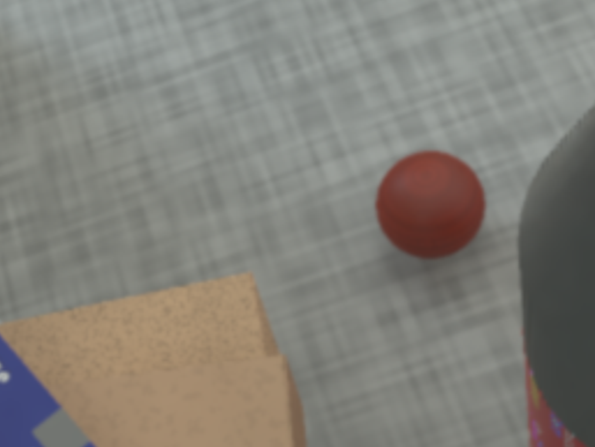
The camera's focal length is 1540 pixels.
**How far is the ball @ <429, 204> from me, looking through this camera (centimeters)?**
50.2 cm

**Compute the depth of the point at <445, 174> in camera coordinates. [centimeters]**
50.5 cm

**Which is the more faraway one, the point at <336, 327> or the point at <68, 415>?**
the point at <336, 327>

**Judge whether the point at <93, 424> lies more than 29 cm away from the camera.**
yes

